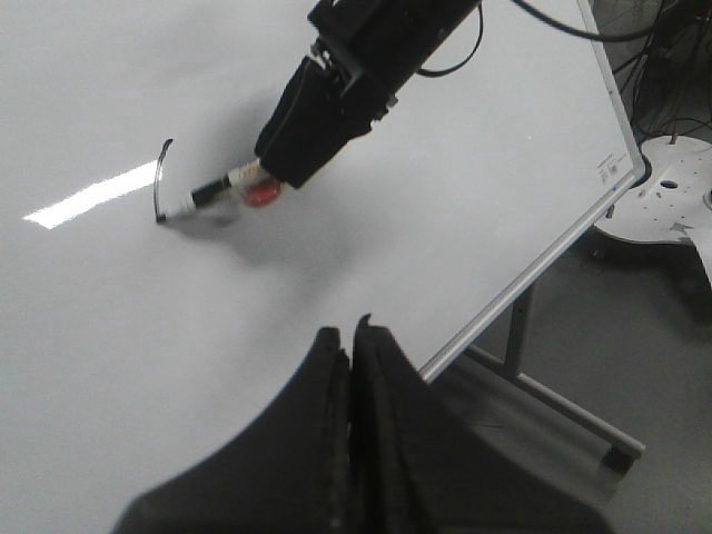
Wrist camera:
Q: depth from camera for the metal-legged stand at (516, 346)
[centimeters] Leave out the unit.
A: 123.1
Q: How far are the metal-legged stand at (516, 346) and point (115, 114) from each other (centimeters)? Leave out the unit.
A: 106.0
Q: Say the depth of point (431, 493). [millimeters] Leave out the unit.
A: 62
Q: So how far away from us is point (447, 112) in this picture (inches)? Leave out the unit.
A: 21.4
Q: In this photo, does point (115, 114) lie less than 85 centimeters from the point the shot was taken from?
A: yes
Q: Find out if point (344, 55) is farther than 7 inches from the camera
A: yes
